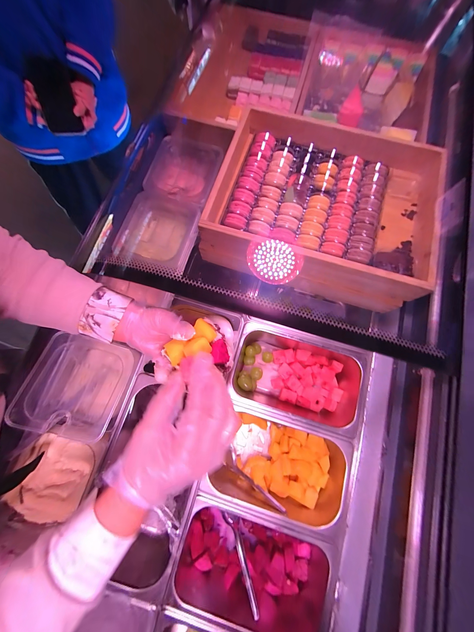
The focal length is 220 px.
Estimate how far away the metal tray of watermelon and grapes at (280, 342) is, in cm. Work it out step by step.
Endpoints: (237, 361), (359, 397)
Physical size: about 27.8 cm
Size in pixels = sqrt((359 - 237)^2 + (397 - 361)^2) = 127 px
Depth = focal length * physical size / size in pixels = 220 * 27.8 / 127 = 48.2 cm
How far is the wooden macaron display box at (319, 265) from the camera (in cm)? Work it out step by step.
Endpoints: (207, 198), (438, 251)
Physical size: about 47.8 cm
Size in pixels = sqrt((438 - 207)^2 + (251 - 198)^2) = 237 px
Depth = focal length * physical size / size in pixels = 220 * 47.8 / 237 = 44.4 cm
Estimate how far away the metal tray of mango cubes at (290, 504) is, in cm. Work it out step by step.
Endpoints: (209, 474), (334, 519)
Physical size: about 26.8 cm
Size in pixels = sqrt((334 - 209)^2 + (519 - 474)^2) = 133 px
Depth = focal length * physical size / size in pixels = 220 * 26.8 / 133 = 44.3 cm
